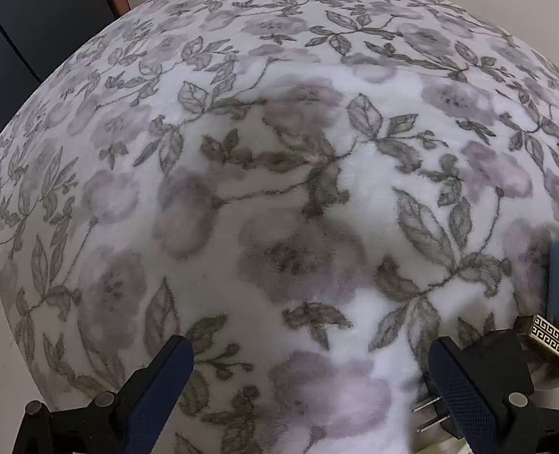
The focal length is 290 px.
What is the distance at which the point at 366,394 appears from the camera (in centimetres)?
12.7

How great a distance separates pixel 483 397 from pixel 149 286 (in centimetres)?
17.8

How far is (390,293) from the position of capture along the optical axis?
0.15 m

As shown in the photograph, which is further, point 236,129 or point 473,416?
point 236,129

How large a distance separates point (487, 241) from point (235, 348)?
168 millimetres

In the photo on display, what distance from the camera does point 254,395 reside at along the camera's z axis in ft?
0.44

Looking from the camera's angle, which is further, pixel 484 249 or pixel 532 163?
pixel 532 163

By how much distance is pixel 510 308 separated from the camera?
0.430 feet

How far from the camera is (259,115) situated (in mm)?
207

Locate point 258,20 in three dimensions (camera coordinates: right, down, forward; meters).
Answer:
(-0.032, -0.246, 0.279)

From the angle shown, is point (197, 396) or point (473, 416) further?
point (197, 396)

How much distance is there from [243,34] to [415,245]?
280 millimetres

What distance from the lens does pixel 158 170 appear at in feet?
0.66

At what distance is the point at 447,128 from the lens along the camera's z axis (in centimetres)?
18.7

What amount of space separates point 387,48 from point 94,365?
366 millimetres

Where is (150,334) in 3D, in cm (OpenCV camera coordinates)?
(-7.9, 6.2, 15.3)

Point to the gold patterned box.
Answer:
(553, 346)

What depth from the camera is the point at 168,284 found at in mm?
163
